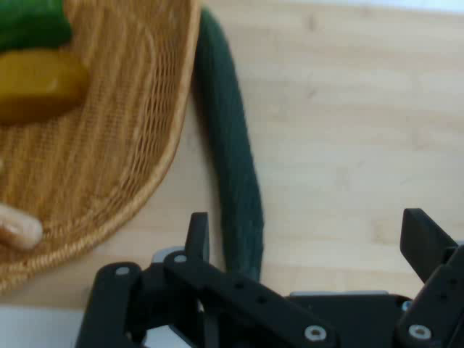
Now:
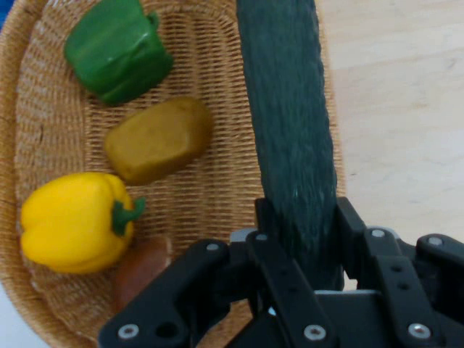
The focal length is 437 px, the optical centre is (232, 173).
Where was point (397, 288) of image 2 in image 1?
on the gripper
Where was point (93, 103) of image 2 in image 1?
out of view
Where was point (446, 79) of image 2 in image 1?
[306, 101]
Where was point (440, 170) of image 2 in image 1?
[282, 169]
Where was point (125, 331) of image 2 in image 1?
on the gripper
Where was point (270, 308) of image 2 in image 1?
on the gripper
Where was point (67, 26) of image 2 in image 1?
out of view
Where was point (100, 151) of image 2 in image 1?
out of view
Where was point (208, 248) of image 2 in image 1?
on the gripper
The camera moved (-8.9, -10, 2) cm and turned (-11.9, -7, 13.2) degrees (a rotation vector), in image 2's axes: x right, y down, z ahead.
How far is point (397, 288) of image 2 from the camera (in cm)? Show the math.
In image 1: it moves with the camera, so can't triangulate
Estimated depth: about 11.1 cm
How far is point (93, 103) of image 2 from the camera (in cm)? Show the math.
In image 1: out of view, so can't triangulate
Estimated depth: about 40.4 cm
